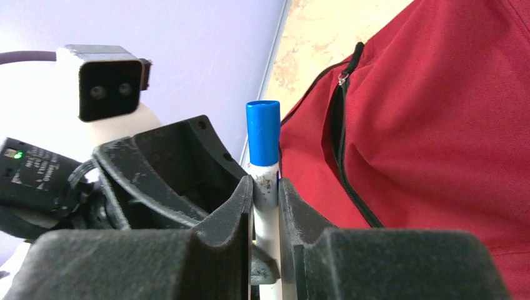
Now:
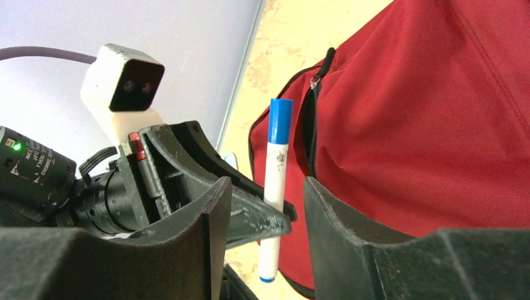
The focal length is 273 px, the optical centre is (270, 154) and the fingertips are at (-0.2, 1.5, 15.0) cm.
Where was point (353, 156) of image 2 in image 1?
[385, 153]
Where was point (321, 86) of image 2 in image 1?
[350, 82]
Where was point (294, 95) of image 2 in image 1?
[321, 92]
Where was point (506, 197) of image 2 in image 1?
out of view
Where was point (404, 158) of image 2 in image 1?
[440, 154]
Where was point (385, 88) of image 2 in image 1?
[418, 81]
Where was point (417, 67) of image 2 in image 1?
[454, 58]
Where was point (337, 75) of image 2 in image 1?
[367, 70]
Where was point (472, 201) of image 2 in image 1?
[518, 199]
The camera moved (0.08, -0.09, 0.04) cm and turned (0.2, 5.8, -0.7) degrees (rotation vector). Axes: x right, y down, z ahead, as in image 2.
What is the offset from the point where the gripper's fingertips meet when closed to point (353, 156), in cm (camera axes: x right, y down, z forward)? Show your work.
Match in image 1: (385, 153)
Lens distortion: small
Without the rotation = (385, 153) rotated by (-0.2, -5.8, 0.7) degrees = (354, 155)
Shift in x = 354 − 353 = 1 px, too small to triangulate
Depth by eye ≈ 23.1 cm
Right of the camera = (x − centre x) × depth ÷ focal length = (353 − 270) × 23.1 ÷ 273 = 7.0 cm
Down from the camera = (y − centre y) × depth ÷ focal length = (156 − 154) × 23.1 ÷ 273 = 0.2 cm
From the fingertips = (right, down, depth) − fingertips = (7.0, 0.2, 23.1) − (-0.2, 1.5, 15.0) = (7.2, -1.3, 8.1) cm
Would closing now pinch that exact spot? no
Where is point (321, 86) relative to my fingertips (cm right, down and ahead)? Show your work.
Match in image 1: (350, 82)
Lens distortion: small
Without the rotation = (350, 82) rotated by (-0.2, -5.8, 0.7) degrees = (322, 86)
Shift in x = 322 − 321 = 1 px, too small to triangulate
Depth by eye ≈ 29.1 cm
Right of the camera = (x − centre x) × depth ÷ focal length = (321 − 270) × 29.1 ÷ 273 = 5.4 cm
Down from the camera = (y − centre y) × depth ÷ focal length = (86 − 154) × 29.1 ÷ 273 = -7.2 cm
From the fingertips = (right, down, depth) − fingertips = (5.4, -7.2, 29.1) − (-0.2, 1.5, 15.0) = (5.6, -8.7, 14.1) cm
Would closing now pinch that exact spot? no
